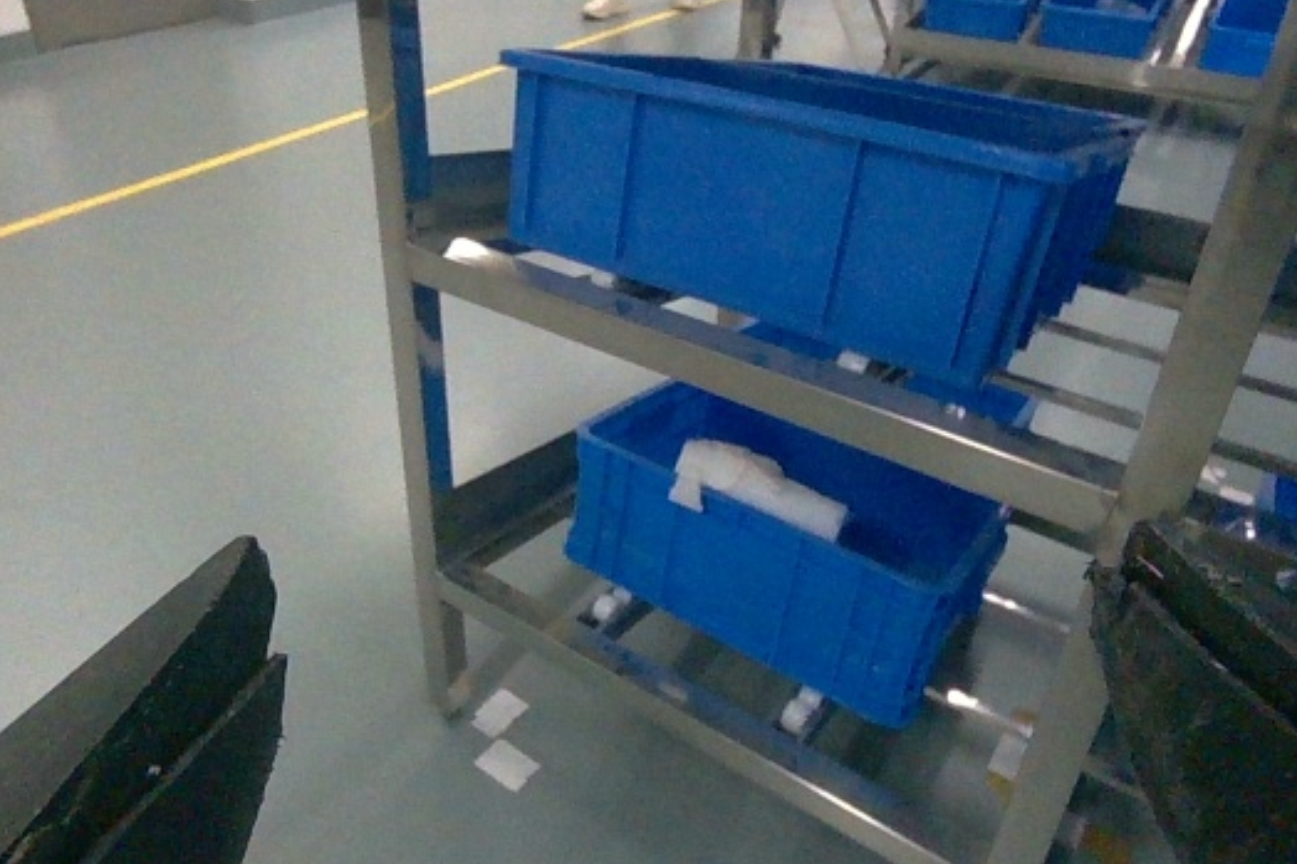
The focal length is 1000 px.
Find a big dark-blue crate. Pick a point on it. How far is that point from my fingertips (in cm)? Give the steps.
Where the fingertips would meet: at (693, 576), depth ~ 10.0 cm
Big dark-blue crate: at (857, 612), depth ~ 94.4 cm
Ahead = object depth - fingertip depth = 94.4 - 10.0 = 84.4 cm
Right of the fingertips ~ 22.8 cm
Down from the fingertips ~ 22.6 cm
Straight-line distance = sqrt(ahead**2 + right**2 + down**2) = sqrt(84.4**2 + 22.8**2 + 22.6**2) = 90.3 cm
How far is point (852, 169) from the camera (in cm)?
70.9
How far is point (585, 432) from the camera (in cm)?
108.5
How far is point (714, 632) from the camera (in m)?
1.052
